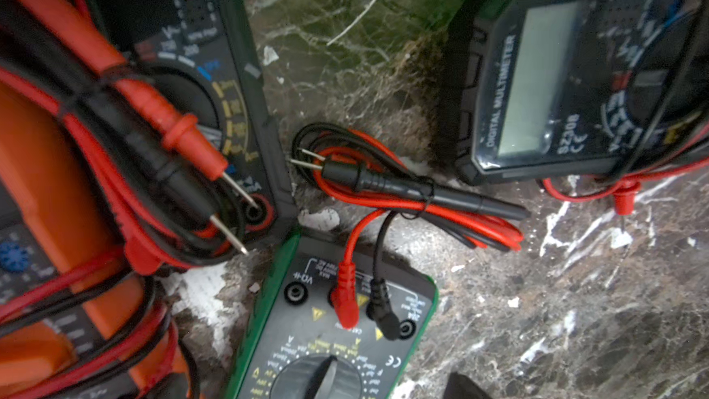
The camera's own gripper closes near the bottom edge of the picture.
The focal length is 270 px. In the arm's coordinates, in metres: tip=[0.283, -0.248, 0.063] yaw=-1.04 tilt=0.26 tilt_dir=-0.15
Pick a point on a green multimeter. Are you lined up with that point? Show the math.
Green multimeter: pixel (314, 371)
Where the gripper would land: (305, 339)
Gap right in the picture ≈ 0.004 m
Gap up in the picture ≈ -0.016 m
Picture right, in the arm's axes = (cos(yaw), sin(yaw)) = (cos(-1.04), sin(-1.04)) = (0.506, -0.862)
Picture up, in the arm's axes = (-sin(yaw), cos(yaw)) = (0.862, 0.506)
Move = gap right × picture right + gap up × picture up = 0.004 × (0.506, -0.862) + (-0.016) × (0.862, 0.506) = (-0.012, -0.012) m
New position = tip + move = (0.283, -0.248) + (-0.012, -0.012) = (0.271, -0.260) m
Length of the move = √((-0.012)² + (-0.012)²) = 0.017 m
Lined up (within 0.02 m)? 0.017 < 0.02, so yes
